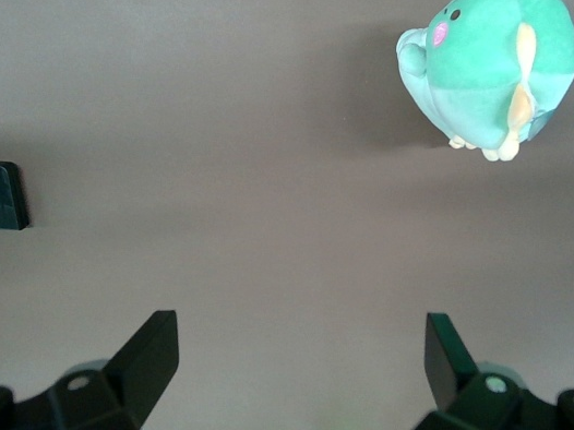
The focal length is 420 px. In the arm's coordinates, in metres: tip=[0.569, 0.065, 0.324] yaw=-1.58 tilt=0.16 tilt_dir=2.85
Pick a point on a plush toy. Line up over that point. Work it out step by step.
Plush toy: at (489, 72)
Spot straight below the gripper: (334, 144)
Gap right in the picture ≈ 0.109 m
Gap up in the picture ≈ 0.088 m
Picture right, in the arm's axes = (cos(yaw), sin(yaw)) = (cos(-1.58), sin(-1.58)) = (-0.009, -1.000)
Picture up, in the arm's axes = (-sin(yaw), cos(yaw)) = (1.000, -0.009)
Move = gap right × picture right + gap up × picture up = 0.109 × (-0.009, -1.000) + 0.088 × (1.000, -0.009) = (0.087, -0.110) m
Goal = tip + move = (0.569, 0.065) + (0.087, -0.110) = (0.656, -0.045) m
Length of the move = √(0.087² + (-0.110)²) = 0.140 m
Already lined up (within 0.02 m)? 0.140 ≥ 0.02, so no
